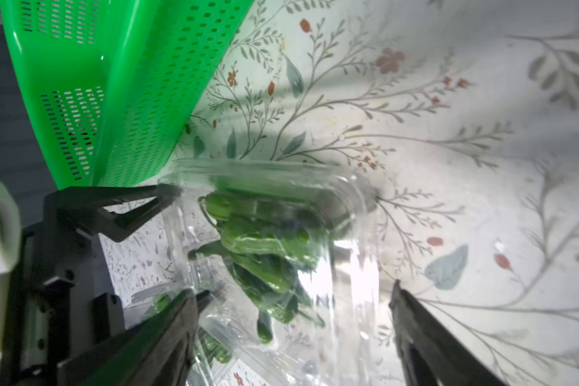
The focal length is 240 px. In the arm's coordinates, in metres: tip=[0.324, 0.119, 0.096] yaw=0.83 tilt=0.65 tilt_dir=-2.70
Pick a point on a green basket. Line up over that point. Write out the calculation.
Green basket: at (142, 56)
Where the gripper would land: (373, 219)
Error right in the picture ≈ -0.137 m
Error up in the picture ≈ 0.098 m
Picture right, in the arm's axes = (cos(yaw), sin(yaw)) = (cos(0.83), sin(0.83)) = (0.675, 0.738)
Picture up, in the arm's axes = (-sin(yaw), cos(yaw)) = (-0.738, 0.675)
Move = error right · picture right + error up · picture up = -0.137 · (0.675, 0.738) + 0.098 · (-0.738, 0.675) = (-0.165, -0.035) m
Goal = tip + move = (0.324, 0.119) + (-0.165, -0.035) = (0.159, 0.084) m
Distance to move = √((-0.165)² + (-0.035)²) = 0.169 m
Already lined up (within 0.02 m)? 0.169 ≥ 0.02, so no
